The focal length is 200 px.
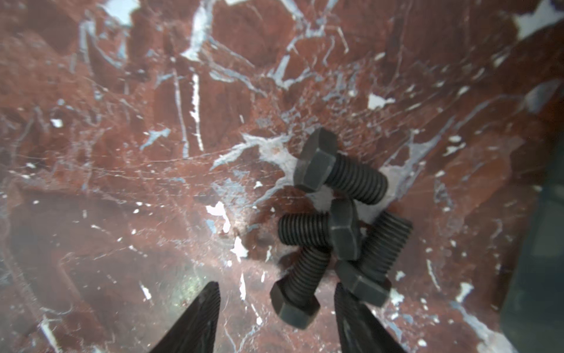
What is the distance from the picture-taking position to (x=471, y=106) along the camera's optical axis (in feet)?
0.24

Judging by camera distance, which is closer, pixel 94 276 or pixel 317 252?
pixel 317 252

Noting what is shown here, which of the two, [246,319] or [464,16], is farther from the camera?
[246,319]

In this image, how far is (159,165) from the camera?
108mm

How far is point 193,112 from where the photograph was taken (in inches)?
3.78

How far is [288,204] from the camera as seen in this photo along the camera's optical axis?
0.10m

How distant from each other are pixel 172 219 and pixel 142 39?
0.283 ft

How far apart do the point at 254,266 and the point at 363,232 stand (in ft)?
0.20

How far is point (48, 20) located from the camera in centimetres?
10.0

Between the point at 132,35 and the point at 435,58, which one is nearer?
the point at 435,58

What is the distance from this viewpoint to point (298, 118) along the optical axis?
0.09 m

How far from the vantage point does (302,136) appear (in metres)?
0.09

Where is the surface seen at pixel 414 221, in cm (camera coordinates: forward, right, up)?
(8.7, 6.1, -1.8)

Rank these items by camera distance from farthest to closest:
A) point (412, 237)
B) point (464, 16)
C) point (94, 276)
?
1. point (94, 276)
2. point (412, 237)
3. point (464, 16)

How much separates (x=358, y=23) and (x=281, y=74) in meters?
0.03

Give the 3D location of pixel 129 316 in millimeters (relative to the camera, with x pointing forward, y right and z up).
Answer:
(149, -110, -98)

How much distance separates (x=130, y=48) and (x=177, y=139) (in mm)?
44

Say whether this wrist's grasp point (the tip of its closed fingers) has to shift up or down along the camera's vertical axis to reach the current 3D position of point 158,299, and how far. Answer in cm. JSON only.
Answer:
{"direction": "down", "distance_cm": 2.8}

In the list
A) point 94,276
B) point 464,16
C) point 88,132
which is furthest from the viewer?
point 94,276

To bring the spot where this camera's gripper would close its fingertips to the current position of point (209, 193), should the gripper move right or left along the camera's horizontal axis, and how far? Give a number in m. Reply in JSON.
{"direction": "left", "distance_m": 0.036}

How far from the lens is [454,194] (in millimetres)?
81

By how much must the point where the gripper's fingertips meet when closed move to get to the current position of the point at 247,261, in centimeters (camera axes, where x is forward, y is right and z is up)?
(1.7, -1.7, 0.6)

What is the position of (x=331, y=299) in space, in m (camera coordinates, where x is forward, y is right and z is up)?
(0.107, 0.030, -0.061)

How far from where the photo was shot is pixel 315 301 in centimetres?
9.7

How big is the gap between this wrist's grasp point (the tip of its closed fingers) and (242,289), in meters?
0.03

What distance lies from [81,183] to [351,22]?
0.552 ft

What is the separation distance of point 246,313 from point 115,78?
5.58 inches
